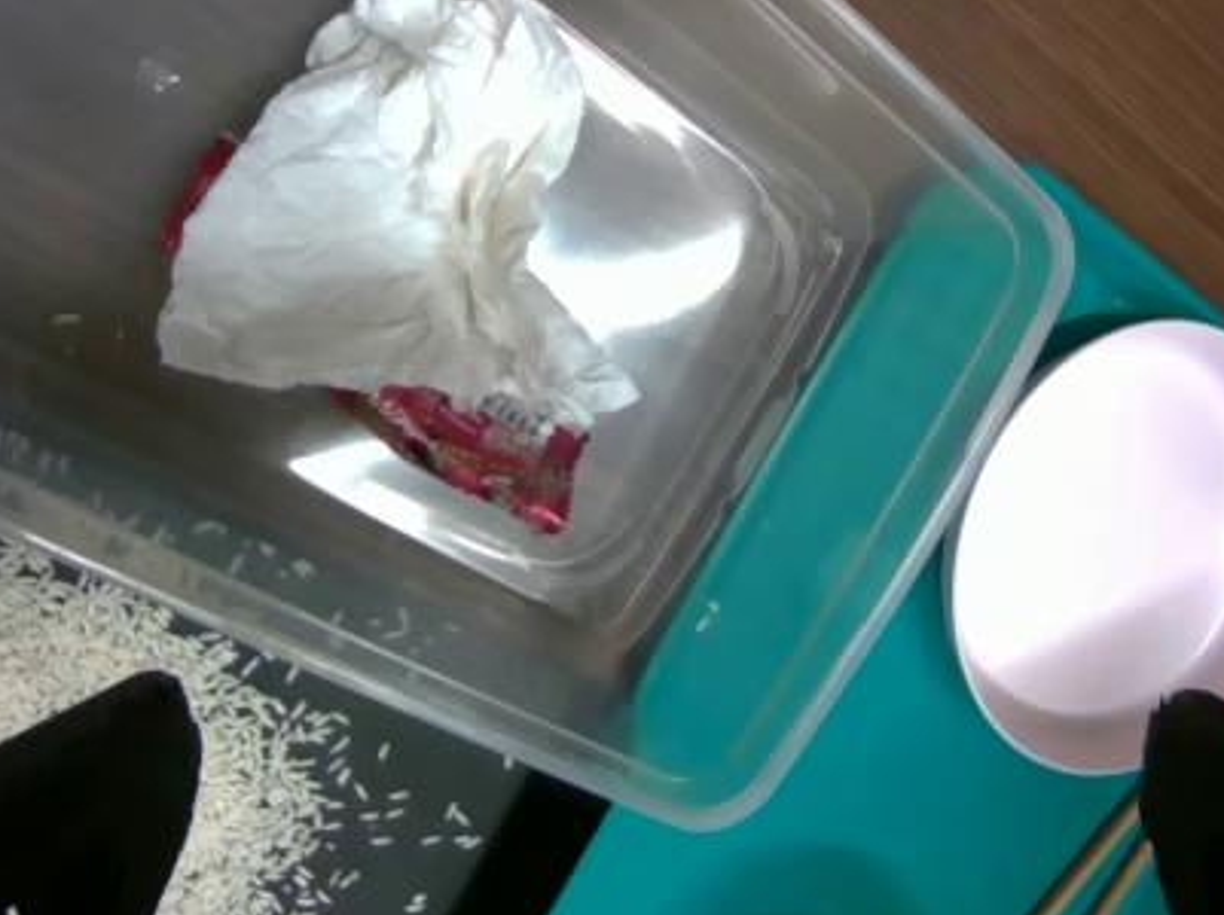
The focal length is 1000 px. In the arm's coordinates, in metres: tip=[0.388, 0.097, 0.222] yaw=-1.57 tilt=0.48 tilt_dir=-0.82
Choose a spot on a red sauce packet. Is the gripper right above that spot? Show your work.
Red sauce packet: at (505, 455)
Where the gripper would land: (422, 409)
Offset right in the image ≈ 0.023 m
Offset up in the image ≈ -0.015 m
Image right, in the arm's axes = (cos(yaw), sin(yaw)) = (cos(-1.57), sin(-1.57)) = (0.001, -1.000)
Image up, in the arm's axes = (-sin(yaw), cos(yaw)) = (1.000, 0.001)
Move = offset right × image right + offset up × image up = 0.023 × (0.001, -1.000) + (-0.015) × (1.000, 0.001) = (-0.015, -0.023) m
New position = tip + move = (0.388, 0.097) + (-0.015, -0.023) = (0.373, 0.074) m
Distance to move = √((-0.015)² + (-0.023)²) = 0.027 m
Lined up (within 0.02 m)? 0.027 ≥ 0.02, so no
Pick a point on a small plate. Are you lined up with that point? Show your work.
Small plate: at (1137, 529)
Where the gripper would land: (422, 409)
Offset right in the image ≈ 0.290 m
Offset up in the image ≈ -0.069 m
Image right, in the arm's axes = (cos(yaw), sin(yaw)) = (cos(-1.57), sin(-1.57)) = (0.001, -1.000)
Image up, in the arm's axes = (-sin(yaw), cos(yaw)) = (1.000, 0.001)
Move = offset right × image right + offset up × image up = 0.290 × (0.001, -1.000) + (-0.069) × (1.000, 0.001) = (-0.069, -0.290) m
New position = tip + move = (0.388, 0.097) + (-0.069, -0.290) = (0.319, -0.193) m
Distance to move = √((-0.069)² + (-0.290)²) = 0.298 m
Lined up (within 0.02 m)? 0.298 ≥ 0.02, so no
